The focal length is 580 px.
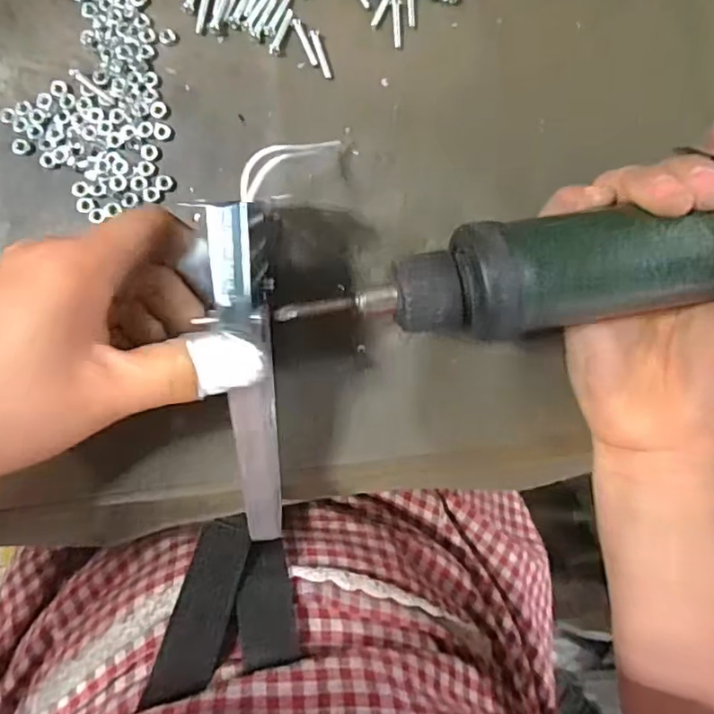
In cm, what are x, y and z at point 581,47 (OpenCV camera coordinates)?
(11.0, -15.3, 27.1)

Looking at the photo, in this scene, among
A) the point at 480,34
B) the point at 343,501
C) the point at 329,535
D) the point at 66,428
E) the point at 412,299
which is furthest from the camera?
the point at 343,501

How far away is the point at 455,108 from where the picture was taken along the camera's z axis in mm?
265

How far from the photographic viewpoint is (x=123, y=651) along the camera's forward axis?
28.6cm

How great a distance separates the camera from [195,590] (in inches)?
11.10

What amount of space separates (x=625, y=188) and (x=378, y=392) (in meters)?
0.131

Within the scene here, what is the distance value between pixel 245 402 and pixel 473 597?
0.743 feet

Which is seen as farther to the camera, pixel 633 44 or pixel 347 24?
pixel 633 44

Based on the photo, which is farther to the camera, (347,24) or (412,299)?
(347,24)

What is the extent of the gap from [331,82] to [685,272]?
0.543ft

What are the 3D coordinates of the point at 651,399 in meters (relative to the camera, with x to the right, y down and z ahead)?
(0.110, 0.014, 0.230)

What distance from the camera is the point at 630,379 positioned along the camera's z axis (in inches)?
9.12

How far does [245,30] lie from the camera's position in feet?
0.804

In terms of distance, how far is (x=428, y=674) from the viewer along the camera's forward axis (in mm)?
290

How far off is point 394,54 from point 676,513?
226 mm

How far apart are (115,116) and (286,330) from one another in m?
0.122

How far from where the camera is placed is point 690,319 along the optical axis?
231 millimetres

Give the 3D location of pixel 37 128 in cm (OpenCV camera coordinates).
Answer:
(-14.0, -10.0, 23.7)

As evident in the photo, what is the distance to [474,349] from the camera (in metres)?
0.267

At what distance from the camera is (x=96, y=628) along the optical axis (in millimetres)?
302

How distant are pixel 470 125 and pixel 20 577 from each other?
0.357 metres

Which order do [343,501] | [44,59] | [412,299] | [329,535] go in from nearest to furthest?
[412,299], [44,59], [329,535], [343,501]

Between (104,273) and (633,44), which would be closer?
(104,273)
